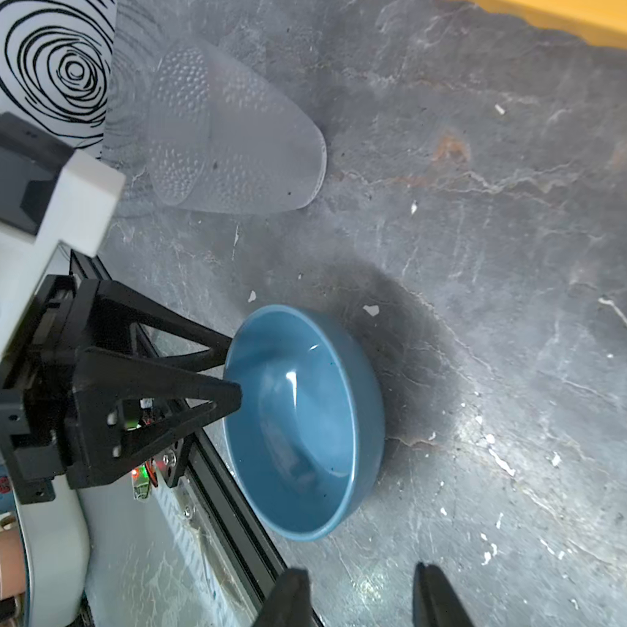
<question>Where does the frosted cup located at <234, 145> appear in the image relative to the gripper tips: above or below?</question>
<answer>The frosted cup located at <234, 145> appears above the gripper tips in the image.</answer>
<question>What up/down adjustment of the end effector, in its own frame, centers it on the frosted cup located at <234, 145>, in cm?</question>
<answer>You'd move 8.1 cm up.</answer>
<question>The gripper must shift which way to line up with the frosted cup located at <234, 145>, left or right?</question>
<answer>It's left for the frosted cup located at <234, 145>.</answer>
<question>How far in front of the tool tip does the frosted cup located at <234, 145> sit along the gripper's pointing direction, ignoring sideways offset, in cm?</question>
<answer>14.8 cm along the approach axis.</answer>
